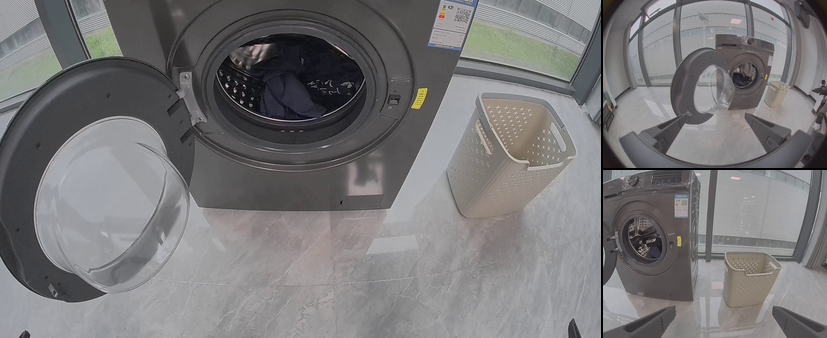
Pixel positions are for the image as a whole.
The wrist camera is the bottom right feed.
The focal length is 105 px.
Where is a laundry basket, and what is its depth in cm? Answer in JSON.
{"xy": [749, 280], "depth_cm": 61.7}
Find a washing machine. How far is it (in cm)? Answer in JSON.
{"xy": [648, 273], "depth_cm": 58.7}
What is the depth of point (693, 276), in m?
0.729
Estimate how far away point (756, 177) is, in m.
1.034
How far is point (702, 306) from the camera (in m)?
0.707
